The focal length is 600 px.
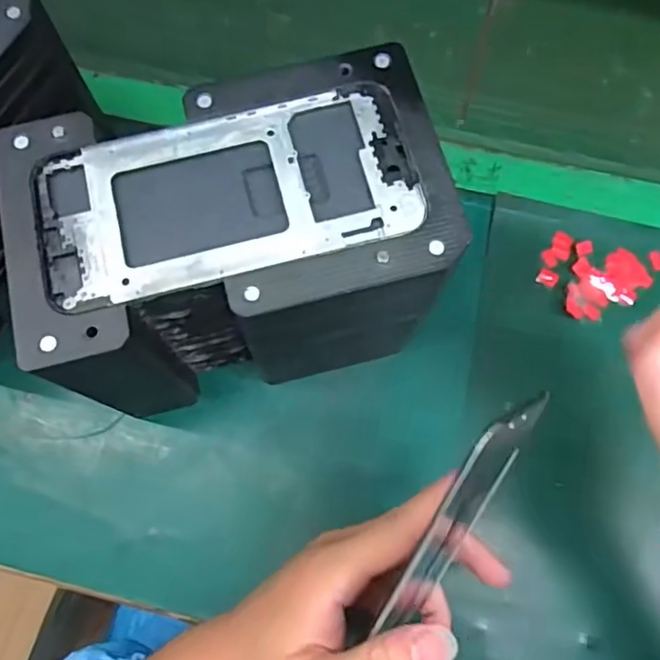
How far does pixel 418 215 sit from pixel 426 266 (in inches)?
0.94

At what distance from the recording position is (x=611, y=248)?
419 mm

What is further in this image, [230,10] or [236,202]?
[230,10]

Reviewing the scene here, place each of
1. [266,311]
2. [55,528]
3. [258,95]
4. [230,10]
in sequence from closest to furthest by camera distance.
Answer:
[266,311] → [258,95] → [55,528] → [230,10]

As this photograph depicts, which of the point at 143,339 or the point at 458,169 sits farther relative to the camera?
the point at 458,169

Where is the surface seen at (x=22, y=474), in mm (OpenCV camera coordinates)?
(-191, 90, 372)

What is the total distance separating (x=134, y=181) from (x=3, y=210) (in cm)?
5.6

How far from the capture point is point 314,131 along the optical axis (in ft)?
0.87

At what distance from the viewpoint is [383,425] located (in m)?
0.39

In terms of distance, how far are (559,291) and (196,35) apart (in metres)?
0.34

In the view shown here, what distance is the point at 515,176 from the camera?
16.97 inches

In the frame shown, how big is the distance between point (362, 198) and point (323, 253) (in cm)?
3.1

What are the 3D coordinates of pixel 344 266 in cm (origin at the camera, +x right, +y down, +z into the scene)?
(0.6, -2.6, 24.4)

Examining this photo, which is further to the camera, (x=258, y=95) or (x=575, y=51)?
(x=575, y=51)

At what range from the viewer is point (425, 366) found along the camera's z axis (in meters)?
0.39

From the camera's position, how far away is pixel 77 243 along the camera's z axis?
0.25 m

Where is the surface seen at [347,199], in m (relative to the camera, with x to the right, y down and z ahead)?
(0.007, -0.056, 0.256)

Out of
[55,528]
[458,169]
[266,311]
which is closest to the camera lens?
[266,311]

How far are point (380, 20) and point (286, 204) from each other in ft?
1.00

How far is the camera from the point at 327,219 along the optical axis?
0.25m

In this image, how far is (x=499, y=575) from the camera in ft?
0.99

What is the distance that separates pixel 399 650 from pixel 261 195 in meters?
0.20

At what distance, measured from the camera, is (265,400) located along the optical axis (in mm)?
384
